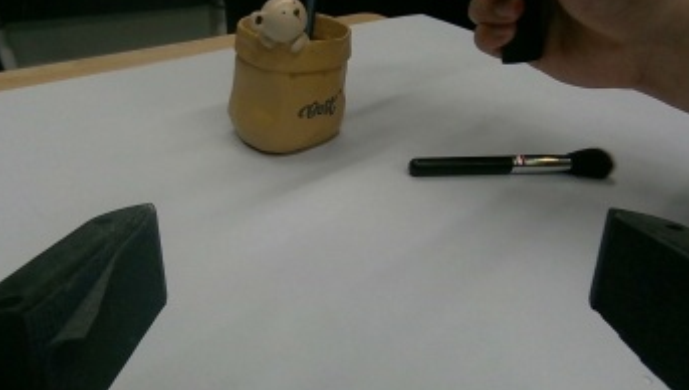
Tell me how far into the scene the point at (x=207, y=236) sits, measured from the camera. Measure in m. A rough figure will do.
Maybe 0.23 meters.
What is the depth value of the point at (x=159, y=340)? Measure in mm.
About 178 millimeters.
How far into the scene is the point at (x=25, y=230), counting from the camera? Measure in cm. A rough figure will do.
Roughly 22 centimeters.
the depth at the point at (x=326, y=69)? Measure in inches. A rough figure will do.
That's 11 inches.
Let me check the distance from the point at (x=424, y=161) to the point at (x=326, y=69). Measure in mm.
That's roughly 90 millimeters.
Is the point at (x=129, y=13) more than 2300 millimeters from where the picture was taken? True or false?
False.
